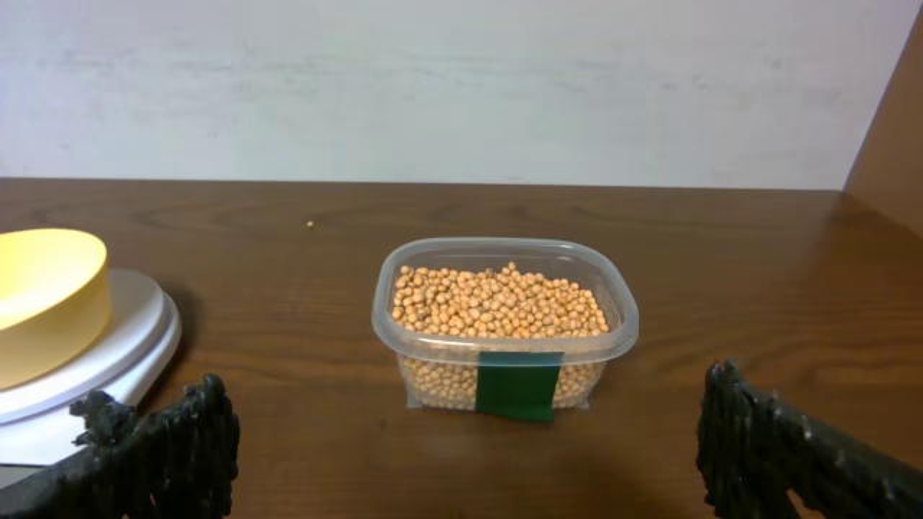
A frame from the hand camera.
Suppose a fan blew on the white scale at (120, 365) from the side that faces the centre of the picture. Which way would it get pushed, right or left?
A: right B: left
B
Is the pixel column number of the pale yellow bowl at (55, 307) higher than that of the image's centre column?
A: yes B: no
B
